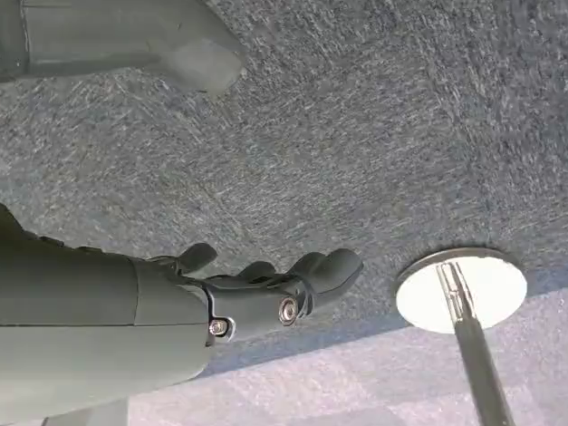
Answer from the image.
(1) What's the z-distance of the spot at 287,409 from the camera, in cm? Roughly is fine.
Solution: The camera is 148 centimetres from the spot at 287,409.
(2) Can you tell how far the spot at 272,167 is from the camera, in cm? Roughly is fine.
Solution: Depth: 79 centimetres.
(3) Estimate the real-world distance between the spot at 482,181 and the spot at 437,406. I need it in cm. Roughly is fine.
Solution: Around 97 centimetres.
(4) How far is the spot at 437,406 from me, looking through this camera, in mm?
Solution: 1401 millimetres, roughly.
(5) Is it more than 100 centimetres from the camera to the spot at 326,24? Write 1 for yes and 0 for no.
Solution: 0
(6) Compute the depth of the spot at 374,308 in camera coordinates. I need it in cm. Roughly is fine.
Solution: Roughly 106 centimetres.
